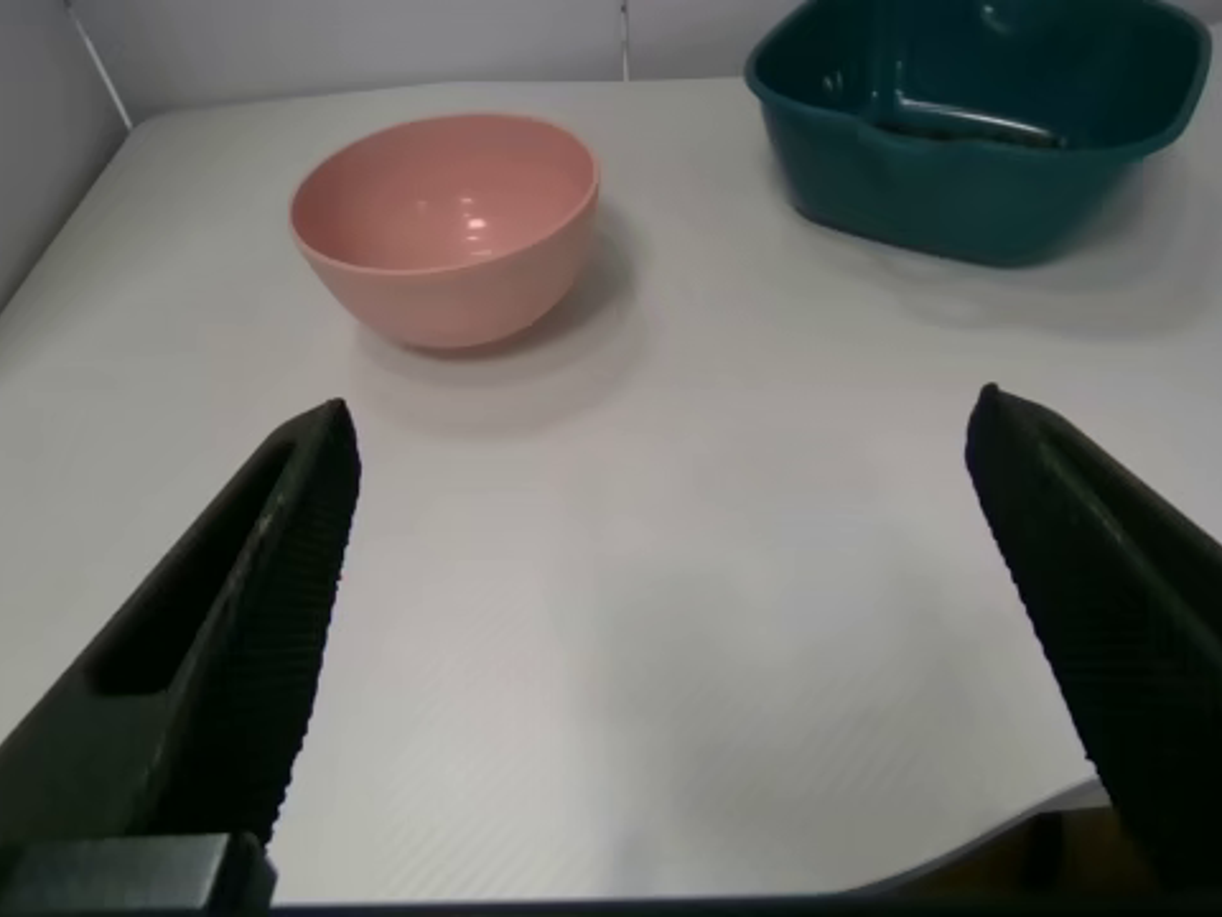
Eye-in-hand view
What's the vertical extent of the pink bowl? 6.9 cm.
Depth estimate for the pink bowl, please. 46.6 cm.
